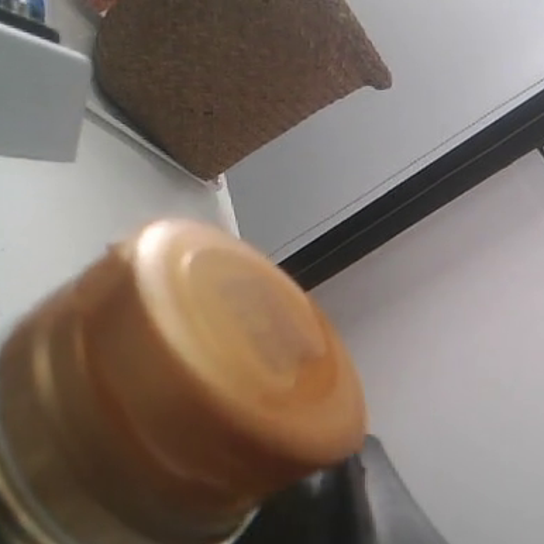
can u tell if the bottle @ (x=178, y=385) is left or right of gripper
left
